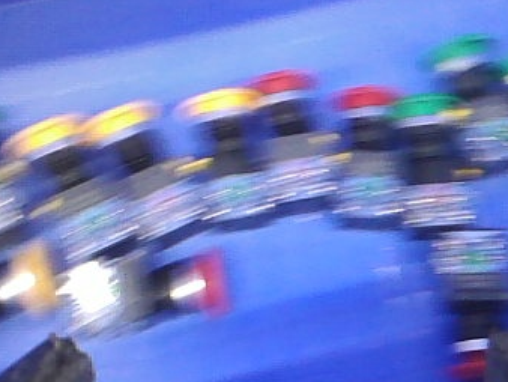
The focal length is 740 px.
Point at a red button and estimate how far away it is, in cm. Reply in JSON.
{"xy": [359, 98], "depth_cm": 40.9}
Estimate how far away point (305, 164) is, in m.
0.396
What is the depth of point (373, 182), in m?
0.394
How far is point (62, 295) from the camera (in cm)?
37.7
